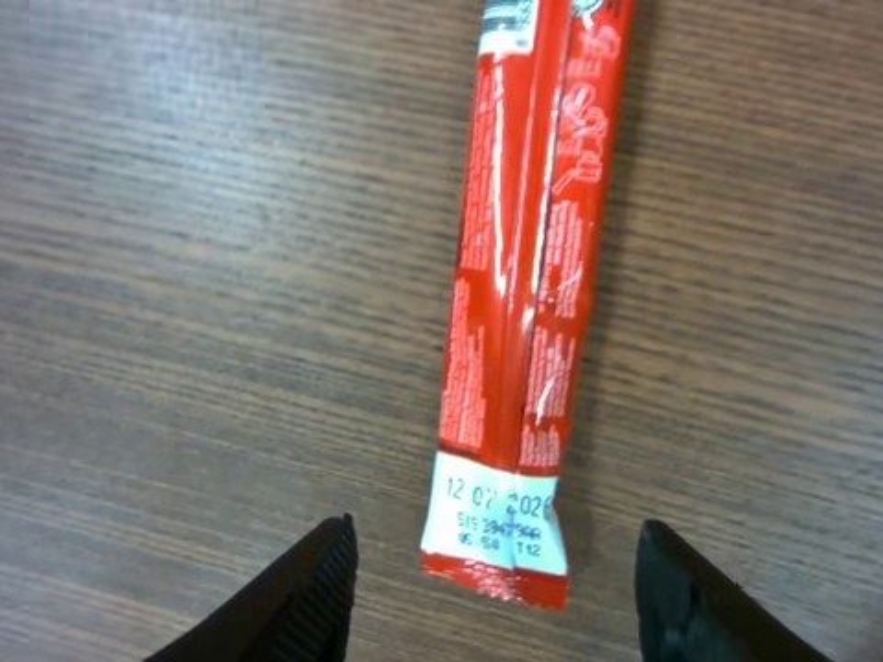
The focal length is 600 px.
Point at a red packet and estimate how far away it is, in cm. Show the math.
Position in the image: (556, 39)
Edge pixels: (454, 288), (589, 304)
Size in the image = sqrt((589 - 454)^2 + (304 - 288)^2) = 136 px
Real size: about 2.7 cm
Depth = focal length * real size / size in the image = 600 * 2.7 / 136 = 11.9 cm
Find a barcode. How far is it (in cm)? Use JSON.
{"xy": [519, 34], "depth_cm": 11.3}
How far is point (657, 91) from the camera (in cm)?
12.5
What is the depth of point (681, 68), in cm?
12.4
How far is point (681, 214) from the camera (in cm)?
12.7
